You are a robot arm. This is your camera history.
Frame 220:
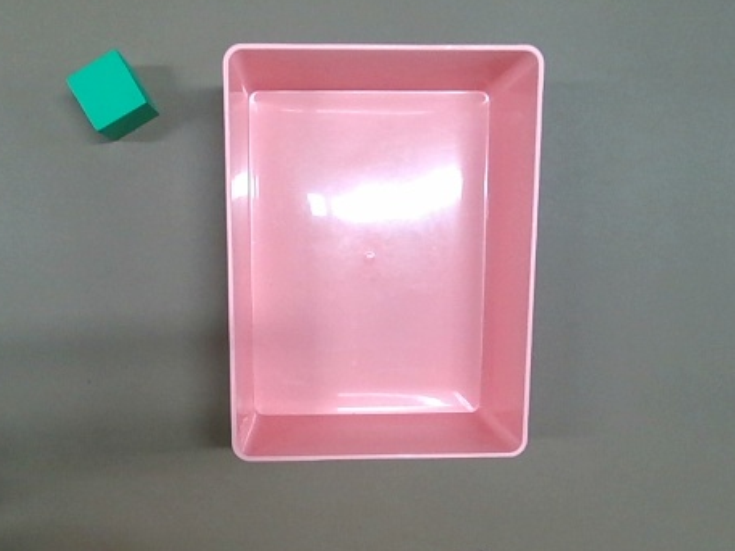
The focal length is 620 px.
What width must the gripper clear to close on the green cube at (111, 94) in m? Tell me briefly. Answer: Probably around 0.052 metres.
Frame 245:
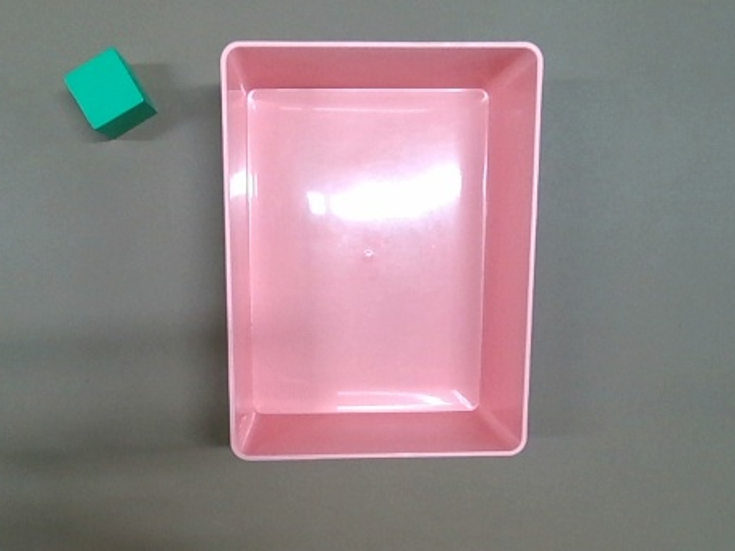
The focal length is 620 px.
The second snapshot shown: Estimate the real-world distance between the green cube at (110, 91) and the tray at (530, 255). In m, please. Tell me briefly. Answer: About 0.359 metres, straight-line.
